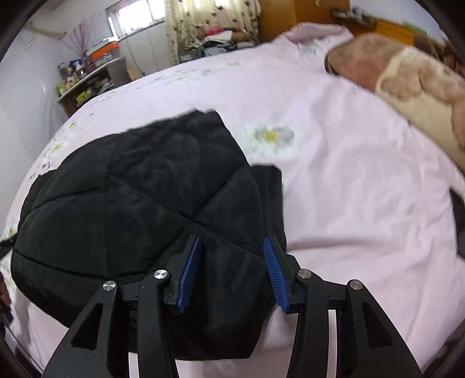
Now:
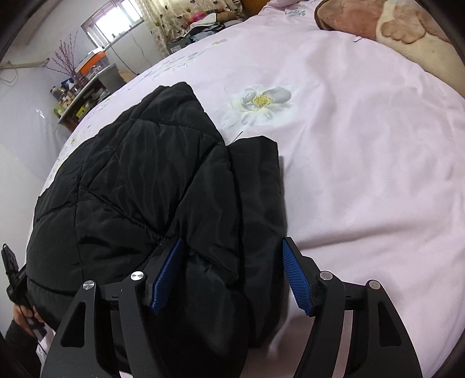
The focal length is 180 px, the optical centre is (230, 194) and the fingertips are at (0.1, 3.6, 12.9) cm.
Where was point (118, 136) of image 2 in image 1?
[156, 140]
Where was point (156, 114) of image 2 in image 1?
[194, 131]
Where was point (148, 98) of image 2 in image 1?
[185, 117]
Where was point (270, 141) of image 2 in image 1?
[277, 170]
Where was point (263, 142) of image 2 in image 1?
[273, 170]
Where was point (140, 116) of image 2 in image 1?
[179, 129]
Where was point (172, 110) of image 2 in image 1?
[208, 130]
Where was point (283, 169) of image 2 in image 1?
[283, 193]
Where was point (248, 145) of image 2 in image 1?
[265, 172]
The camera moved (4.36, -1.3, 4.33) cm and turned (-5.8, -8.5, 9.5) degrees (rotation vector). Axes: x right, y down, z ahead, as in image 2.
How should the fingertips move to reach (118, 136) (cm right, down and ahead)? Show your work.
Same point in image 1: (156, 140)
Lens distortion: too large to triangulate
Estimated depth ≈ 13.7 cm
Right of the camera ≈ -10.5 cm
Down from the camera ≈ -5.5 cm
From the fingertips = (right, down, depth) - fingertips = (-10.5, -5.5, 13.7) - (0.1, 3.6, 12.9) = (-10.6, -9.1, 0.8) cm
Would closing now pinch that exact spot? no
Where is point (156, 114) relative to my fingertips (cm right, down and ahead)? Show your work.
Same point in image 1: (194, 131)
Lens distortion: too large to triangulate
Estimated depth ≈ 13.8 cm
Right of the camera ≈ -6.6 cm
Down from the camera ≈ -7.2 cm
From the fingertips = (right, down, depth) - fingertips = (-6.6, -7.2, 13.8) - (0.1, 3.6, 12.9) = (-6.7, -10.8, 0.9) cm
Would closing now pinch that exact spot? no
